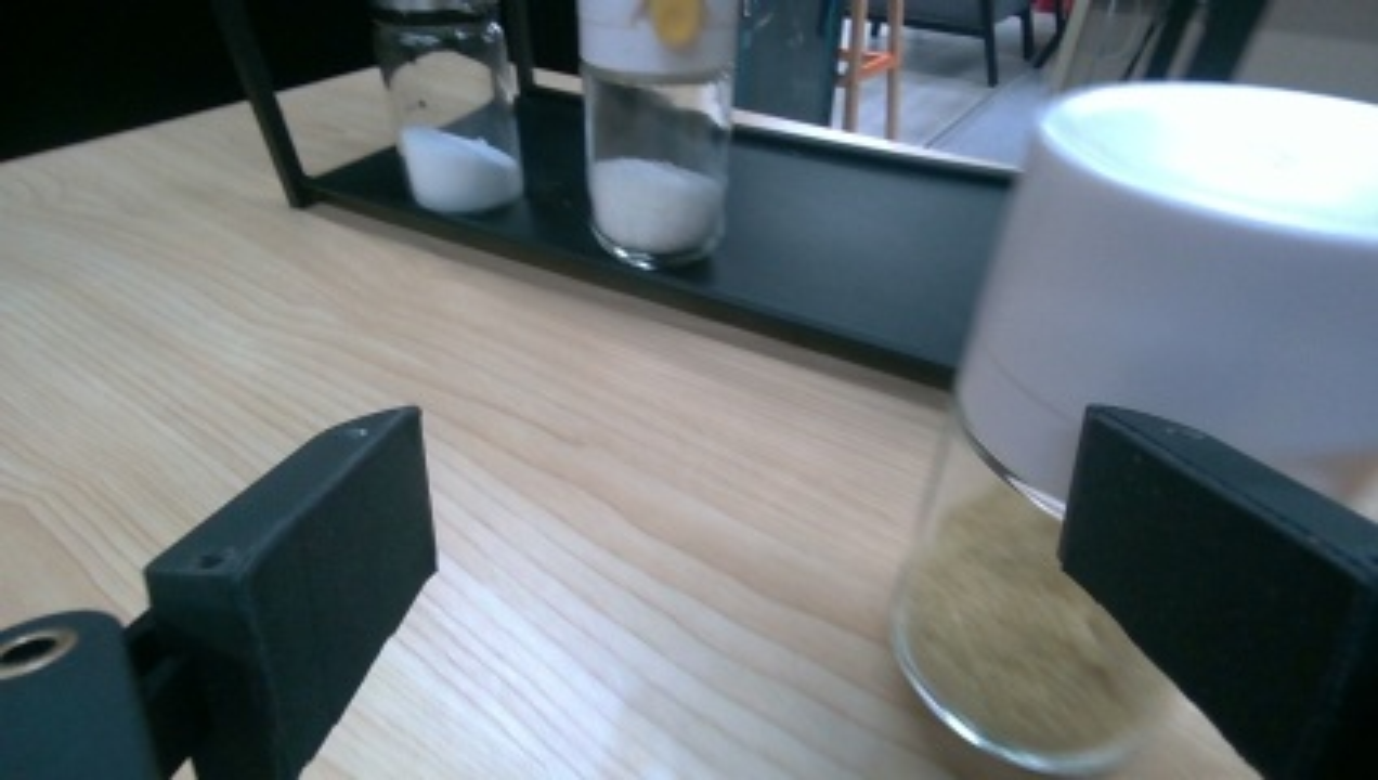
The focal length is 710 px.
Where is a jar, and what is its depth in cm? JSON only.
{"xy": [437, 37], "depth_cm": 30.1}
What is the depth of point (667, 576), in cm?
19.6
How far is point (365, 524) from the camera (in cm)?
7.8
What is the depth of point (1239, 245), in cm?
7.7
